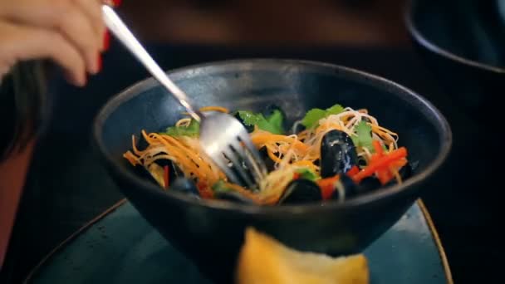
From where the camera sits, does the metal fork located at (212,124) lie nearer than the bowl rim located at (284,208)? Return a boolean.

False

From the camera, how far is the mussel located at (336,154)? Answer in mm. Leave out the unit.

514

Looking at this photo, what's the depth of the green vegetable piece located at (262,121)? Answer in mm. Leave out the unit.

568

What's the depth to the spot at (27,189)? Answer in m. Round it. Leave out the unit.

0.62

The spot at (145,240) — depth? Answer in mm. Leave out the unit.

549

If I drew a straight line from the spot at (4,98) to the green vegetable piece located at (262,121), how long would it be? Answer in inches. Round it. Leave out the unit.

9

